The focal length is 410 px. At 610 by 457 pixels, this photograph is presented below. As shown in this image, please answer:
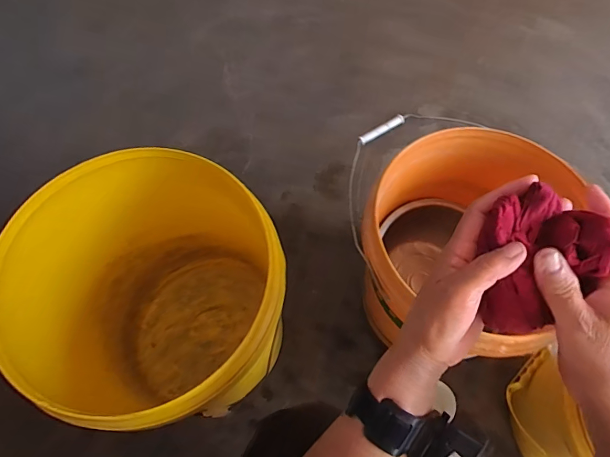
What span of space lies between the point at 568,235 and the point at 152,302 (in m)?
0.724

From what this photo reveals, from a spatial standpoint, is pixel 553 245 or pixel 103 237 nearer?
pixel 553 245

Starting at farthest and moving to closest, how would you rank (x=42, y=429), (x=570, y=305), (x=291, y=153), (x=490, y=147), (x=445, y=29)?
(x=445, y=29) → (x=291, y=153) → (x=42, y=429) → (x=490, y=147) → (x=570, y=305)

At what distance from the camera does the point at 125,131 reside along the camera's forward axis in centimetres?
103.0

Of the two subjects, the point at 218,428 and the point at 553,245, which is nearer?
the point at 553,245

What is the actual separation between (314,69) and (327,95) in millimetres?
84

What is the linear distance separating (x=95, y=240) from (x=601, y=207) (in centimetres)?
61.9

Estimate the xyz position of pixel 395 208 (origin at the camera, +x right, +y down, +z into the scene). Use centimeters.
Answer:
(15.0, -3.3, 67.0)

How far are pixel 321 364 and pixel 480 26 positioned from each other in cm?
99.1

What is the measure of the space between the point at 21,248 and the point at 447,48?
1050mm

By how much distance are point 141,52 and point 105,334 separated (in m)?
0.760

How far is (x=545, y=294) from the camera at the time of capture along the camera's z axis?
27.5 cm

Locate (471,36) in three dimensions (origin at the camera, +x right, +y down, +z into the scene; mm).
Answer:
(455, -526, 1090)

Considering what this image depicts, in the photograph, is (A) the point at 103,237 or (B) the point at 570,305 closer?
(B) the point at 570,305

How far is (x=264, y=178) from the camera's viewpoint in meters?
0.940

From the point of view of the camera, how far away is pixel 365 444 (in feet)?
1.027

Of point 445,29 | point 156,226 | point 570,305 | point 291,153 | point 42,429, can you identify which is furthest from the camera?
point 445,29

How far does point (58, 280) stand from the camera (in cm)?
57.6

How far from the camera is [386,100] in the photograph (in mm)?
1007

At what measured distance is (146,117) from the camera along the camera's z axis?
1044 millimetres

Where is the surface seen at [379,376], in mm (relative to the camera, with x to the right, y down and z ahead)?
(59, 116, 318)

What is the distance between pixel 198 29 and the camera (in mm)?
1118

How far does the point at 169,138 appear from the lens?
108.6 centimetres
